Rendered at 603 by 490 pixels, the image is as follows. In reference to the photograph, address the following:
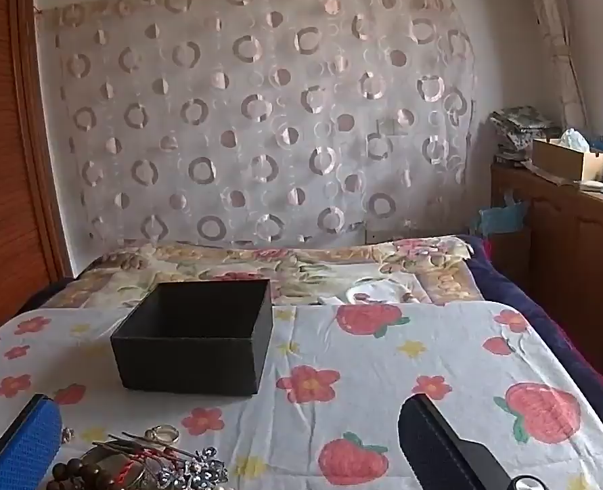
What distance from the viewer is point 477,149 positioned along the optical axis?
212.2 cm

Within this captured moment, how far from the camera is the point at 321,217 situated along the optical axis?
7.371 feet

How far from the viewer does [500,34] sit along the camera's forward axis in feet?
6.36

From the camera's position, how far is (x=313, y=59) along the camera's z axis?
2.00 meters

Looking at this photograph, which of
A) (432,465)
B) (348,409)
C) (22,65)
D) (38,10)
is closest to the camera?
(432,465)

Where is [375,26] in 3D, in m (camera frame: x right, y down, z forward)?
(0.424, -1.134, 1.940)

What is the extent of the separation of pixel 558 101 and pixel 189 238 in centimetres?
217.9

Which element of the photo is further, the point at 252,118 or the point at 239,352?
the point at 252,118

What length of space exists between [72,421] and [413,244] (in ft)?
4.38

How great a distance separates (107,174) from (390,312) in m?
2.10

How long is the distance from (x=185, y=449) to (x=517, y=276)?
1.90m

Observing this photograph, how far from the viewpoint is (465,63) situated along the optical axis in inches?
78.19

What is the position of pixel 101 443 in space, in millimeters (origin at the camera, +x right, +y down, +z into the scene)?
(-143, 145, 254)

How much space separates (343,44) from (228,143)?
805mm

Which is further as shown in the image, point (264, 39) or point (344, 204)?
point (344, 204)

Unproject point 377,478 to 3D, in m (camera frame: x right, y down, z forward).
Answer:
(0.056, 0.151, 0.242)

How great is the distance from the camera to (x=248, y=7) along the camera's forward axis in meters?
1.92

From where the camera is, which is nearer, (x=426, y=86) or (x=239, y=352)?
(x=239, y=352)

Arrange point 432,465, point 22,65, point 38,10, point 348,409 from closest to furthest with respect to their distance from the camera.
point 432,465 → point 348,409 → point 22,65 → point 38,10

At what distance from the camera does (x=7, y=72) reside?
1.03m

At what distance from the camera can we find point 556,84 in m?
1.78

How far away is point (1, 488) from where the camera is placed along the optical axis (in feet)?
0.19

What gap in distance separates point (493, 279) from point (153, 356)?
3.688ft
